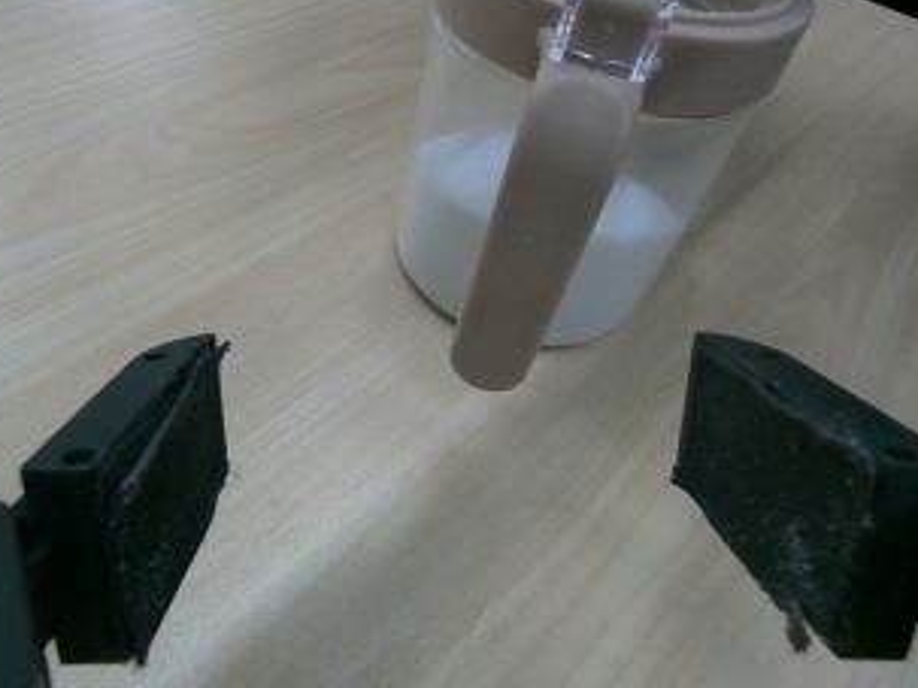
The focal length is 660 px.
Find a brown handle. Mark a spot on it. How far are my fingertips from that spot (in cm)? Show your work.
Where the fingertips would meet: at (459, 368), depth ~ 11.4 cm
Brown handle: at (583, 110), depth ~ 10.6 cm
Forward = object depth - fingertip depth = 10.6 - 11.4 = -0.8 cm
Right of the fingertips ~ 2.0 cm
Down from the fingertips ~ -4.2 cm
Straight-line distance = sqrt(forward**2 + right**2 + down**2) = sqrt((-0.8)**2 + 2.0**2 + (-4.2)**2) = 4.7 cm
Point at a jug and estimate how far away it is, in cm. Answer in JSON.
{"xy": [601, 71], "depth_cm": 10.7}
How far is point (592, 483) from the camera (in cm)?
16.1
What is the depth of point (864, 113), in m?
0.315
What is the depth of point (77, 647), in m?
0.066
